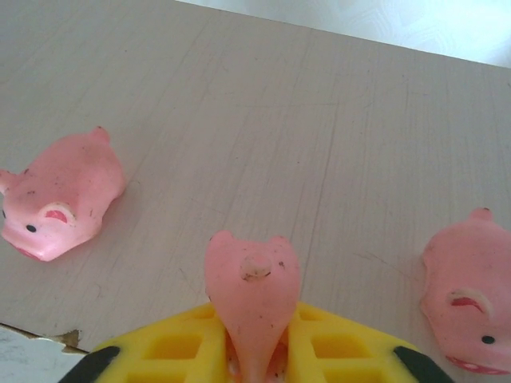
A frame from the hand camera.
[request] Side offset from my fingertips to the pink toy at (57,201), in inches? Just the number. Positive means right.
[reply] -2.5
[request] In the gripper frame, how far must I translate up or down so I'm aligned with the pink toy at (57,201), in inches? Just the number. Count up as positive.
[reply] 1.1
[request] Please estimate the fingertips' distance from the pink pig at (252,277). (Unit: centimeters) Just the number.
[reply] 2.9
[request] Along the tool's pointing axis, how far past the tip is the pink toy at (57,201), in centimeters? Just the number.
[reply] 1.8
